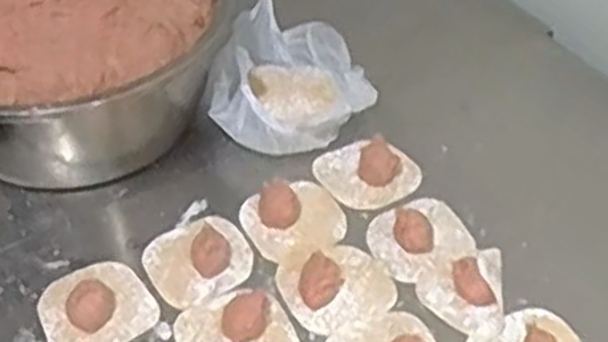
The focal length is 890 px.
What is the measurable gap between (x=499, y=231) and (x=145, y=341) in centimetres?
28.5

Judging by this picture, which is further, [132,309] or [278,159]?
[278,159]

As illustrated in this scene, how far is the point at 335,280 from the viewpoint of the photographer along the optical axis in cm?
64.0

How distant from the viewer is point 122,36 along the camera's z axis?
742mm

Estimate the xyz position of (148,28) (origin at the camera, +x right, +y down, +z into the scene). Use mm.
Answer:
(-130, -119, 743)

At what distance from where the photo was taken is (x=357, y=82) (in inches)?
29.91

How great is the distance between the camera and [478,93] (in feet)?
2.843

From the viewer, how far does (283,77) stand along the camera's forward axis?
31.07 inches

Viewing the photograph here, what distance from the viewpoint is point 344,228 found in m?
0.695

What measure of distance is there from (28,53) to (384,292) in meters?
0.348

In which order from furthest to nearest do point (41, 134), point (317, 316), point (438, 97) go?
point (438, 97) → point (41, 134) → point (317, 316)

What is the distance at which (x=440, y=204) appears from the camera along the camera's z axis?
0.711 meters

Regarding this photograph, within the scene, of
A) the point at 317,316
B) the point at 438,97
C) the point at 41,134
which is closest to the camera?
the point at 317,316

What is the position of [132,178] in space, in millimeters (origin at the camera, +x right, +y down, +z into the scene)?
(-144, 6, 744)

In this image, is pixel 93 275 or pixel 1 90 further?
pixel 1 90

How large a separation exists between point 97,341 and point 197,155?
0.195 metres

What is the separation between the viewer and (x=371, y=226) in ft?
2.297

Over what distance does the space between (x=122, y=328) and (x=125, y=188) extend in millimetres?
152

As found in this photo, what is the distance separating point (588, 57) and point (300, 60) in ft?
0.984

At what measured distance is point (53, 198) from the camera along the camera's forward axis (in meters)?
0.730

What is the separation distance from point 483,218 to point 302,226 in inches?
5.72

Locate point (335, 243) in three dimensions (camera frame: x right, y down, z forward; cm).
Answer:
(2.4, 5.6, 68.6)

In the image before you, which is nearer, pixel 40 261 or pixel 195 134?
pixel 40 261
